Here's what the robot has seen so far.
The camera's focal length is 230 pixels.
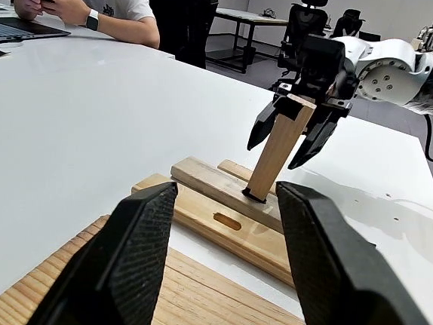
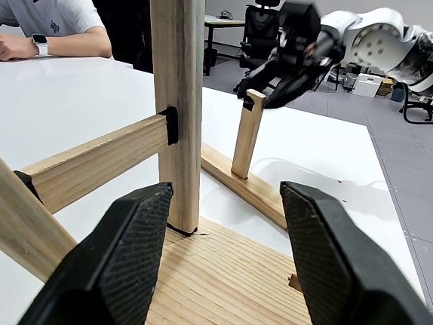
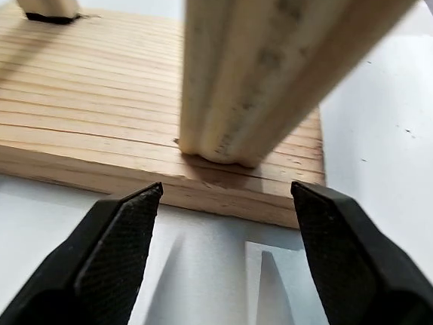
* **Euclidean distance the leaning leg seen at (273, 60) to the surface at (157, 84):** 10.2 cm.
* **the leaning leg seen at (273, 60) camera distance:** 5.6 cm.
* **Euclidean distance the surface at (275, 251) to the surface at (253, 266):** 1.3 cm.
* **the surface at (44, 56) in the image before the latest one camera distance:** 79.0 cm.
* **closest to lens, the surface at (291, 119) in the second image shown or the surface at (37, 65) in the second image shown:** The surface at (291, 119) in the second image shown.
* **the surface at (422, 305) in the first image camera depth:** 20.7 cm.
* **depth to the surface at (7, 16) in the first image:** 92.6 cm.
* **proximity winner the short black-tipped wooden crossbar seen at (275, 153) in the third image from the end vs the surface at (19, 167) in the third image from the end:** The short black-tipped wooden crossbar seen at (275, 153) in the third image from the end.
